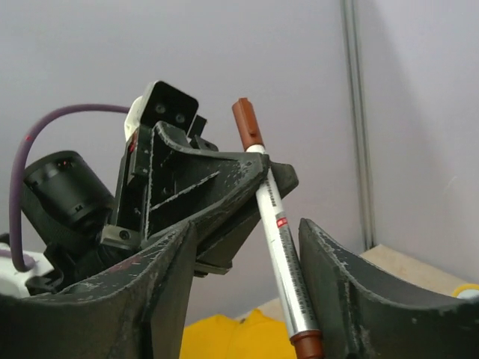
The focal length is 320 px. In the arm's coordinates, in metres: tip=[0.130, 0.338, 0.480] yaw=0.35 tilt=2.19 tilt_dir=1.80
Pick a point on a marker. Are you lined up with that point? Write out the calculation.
Marker: pixel (304, 332)
Spot straight below the gripper: (248, 226)
Offset right in the image ≈ 0.016 m
Offset up in the image ≈ -0.050 m
Image right, in the arm's axes = (cos(yaw), sin(yaw)) = (cos(0.35), sin(0.35)) = (0.939, 0.343)
Image up, in the arm's axes = (-sin(yaw), cos(yaw)) = (-0.343, 0.939)
Move = offset right × image right + offset up × image up = 0.016 × (0.939, 0.343) + (-0.050) × (-0.343, 0.939) = (0.032, -0.041) m
New position = tip + move = (0.130, 0.338) + (0.032, -0.041) = (0.162, 0.297) m
Distance to move = √(0.032² + (-0.041)²) = 0.052 m
Lined up (within 0.02 m)? 0.052 ≥ 0.02, so no
